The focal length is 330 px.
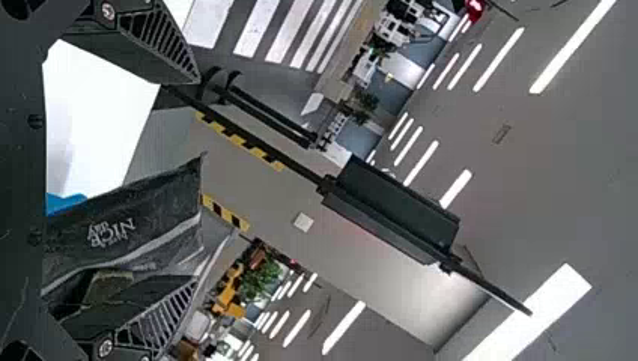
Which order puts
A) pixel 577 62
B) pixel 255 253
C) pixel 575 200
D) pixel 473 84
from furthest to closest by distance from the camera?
pixel 255 253 > pixel 473 84 > pixel 577 62 > pixel 575 200

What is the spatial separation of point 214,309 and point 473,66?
9.00 metres

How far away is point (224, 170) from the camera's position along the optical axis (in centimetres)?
253.3

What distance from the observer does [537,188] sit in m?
2.69

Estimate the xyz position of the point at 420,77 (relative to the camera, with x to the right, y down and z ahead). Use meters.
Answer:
(3.549, -3.575, 11.439)

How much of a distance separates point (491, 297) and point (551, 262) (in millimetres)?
518

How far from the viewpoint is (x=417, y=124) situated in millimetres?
8718

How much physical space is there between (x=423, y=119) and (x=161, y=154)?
732.4 centimetres

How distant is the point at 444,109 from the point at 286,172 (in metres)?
5.73

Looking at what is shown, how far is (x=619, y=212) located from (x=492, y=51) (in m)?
5.36

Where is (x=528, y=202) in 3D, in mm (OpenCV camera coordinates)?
(1741, 197, 2693)

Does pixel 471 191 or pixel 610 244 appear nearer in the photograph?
pixel 610 244

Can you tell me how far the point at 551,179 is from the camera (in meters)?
2.59

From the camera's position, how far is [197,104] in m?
1.71

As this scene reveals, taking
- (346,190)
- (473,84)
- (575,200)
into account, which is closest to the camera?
(346,190)

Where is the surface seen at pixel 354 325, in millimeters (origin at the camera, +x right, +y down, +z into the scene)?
(497, 2118, 4669)

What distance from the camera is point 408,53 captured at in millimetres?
11303

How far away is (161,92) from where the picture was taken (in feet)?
6.34

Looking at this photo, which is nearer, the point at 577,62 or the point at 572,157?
the point at 572,157

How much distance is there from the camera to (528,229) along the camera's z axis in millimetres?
2506

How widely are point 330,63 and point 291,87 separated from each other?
2050 mm

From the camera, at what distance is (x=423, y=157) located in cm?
636.8

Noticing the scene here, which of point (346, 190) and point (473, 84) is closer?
point (346, 190)
